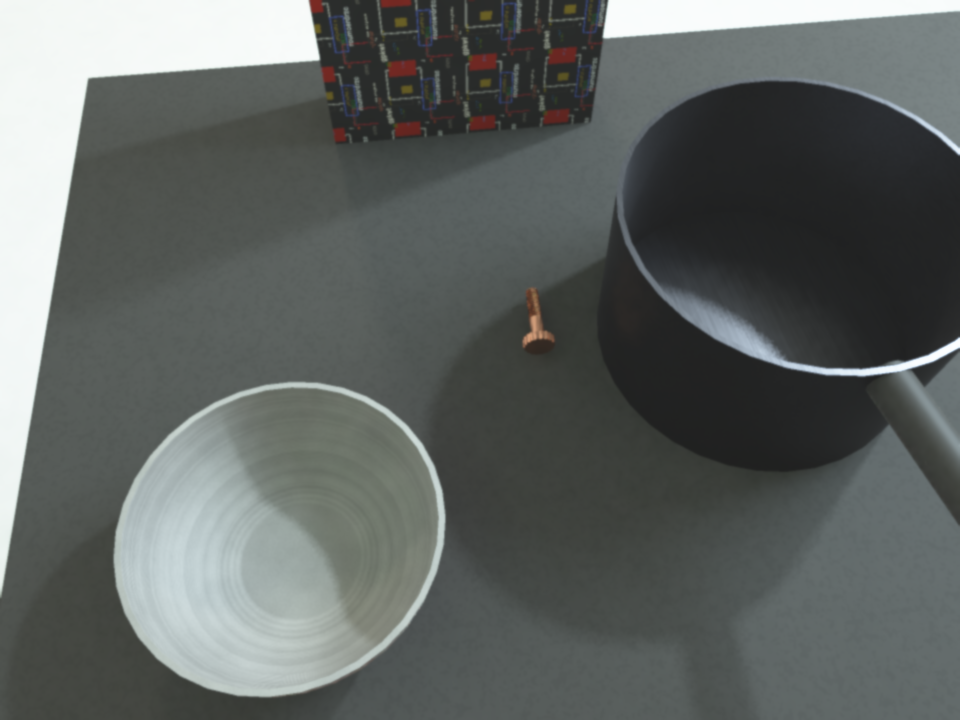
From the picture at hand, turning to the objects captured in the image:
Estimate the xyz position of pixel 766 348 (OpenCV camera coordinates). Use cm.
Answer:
(17.7, -0.7, 54.0)

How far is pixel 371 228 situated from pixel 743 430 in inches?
11.04

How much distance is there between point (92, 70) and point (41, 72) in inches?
4.22

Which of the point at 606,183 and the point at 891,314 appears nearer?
the point at 891,314

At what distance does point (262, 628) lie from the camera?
0.450m

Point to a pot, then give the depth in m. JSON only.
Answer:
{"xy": [788, 275], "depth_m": 0.569}

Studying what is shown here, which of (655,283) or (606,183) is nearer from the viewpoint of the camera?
(655,283)

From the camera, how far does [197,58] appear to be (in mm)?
1882

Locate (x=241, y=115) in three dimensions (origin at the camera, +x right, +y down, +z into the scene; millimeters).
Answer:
(-177, -182, 650)

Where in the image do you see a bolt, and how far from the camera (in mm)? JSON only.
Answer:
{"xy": [537, 334], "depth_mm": 527}

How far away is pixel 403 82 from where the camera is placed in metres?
0.593

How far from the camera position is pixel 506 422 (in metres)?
0.518

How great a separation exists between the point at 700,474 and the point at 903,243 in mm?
193

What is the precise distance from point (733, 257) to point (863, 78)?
0.218 meters

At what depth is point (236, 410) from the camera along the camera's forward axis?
0.466m

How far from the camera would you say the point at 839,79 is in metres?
0.672

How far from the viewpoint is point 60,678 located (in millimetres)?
442

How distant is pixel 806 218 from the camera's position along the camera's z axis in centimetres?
58.3

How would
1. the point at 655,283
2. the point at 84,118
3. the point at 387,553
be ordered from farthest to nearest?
the point at 84,118 → the point at 387,553 → the point at 655,283
